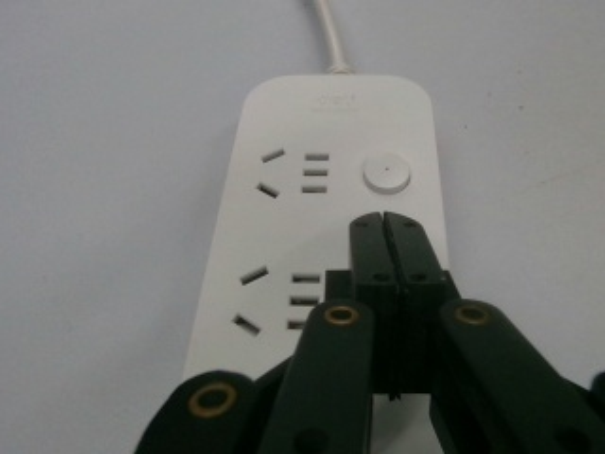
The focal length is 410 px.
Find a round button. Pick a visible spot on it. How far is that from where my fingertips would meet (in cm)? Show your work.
Where the fingertips would meet: at (375, 254), depth ≈ 11.4 cm
Round button: at (386, 169), depth ≈ 12.8 cm
Ahead = object depth - fingertip depth = 12.8 - 11.4 = 1.4 cm
Right of the fingertips ≈ 0.5 cm
Down from the fingertips ≈ -2.6 cm
Straight-line distance = √(ahead² + right² + down²) = √(1.4² + 0.5² + (-2.6)²) = 3.0 cm
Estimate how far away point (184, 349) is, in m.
0.134
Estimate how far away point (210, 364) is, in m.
0.102
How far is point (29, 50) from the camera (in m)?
0.218
